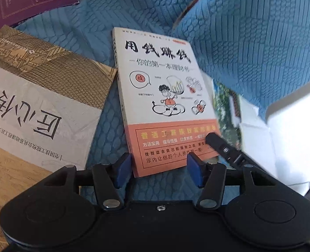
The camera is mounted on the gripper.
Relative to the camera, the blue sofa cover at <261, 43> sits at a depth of 25.8 centimetres.
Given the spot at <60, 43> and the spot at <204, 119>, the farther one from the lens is the spot at <204, 119>.
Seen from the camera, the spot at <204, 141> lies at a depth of 23.1 centimetres.
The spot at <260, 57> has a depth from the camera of 29.0 centimetres.
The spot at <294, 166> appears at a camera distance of 37.2 centimetres.
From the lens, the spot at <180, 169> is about 21.7 centimetres away.
